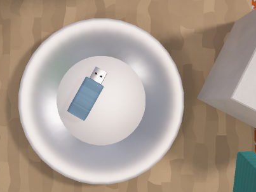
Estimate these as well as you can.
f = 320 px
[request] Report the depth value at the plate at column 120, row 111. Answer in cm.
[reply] 29.2 cm
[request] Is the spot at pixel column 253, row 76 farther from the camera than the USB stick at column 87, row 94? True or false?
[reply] false
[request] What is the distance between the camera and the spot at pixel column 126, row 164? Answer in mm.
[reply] 284 mm
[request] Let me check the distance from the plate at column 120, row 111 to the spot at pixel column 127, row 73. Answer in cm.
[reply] 3.5 cm
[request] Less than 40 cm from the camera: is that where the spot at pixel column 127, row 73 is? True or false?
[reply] true
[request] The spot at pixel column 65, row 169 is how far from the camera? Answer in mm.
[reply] 279 mm
